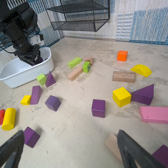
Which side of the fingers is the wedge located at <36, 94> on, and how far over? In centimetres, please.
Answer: left: 12.7
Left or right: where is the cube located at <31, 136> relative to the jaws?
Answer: left
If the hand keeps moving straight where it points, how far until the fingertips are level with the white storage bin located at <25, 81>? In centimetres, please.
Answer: 30.9
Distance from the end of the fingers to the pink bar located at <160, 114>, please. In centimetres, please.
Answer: 20.5
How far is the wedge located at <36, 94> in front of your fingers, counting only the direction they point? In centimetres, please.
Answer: 22.1
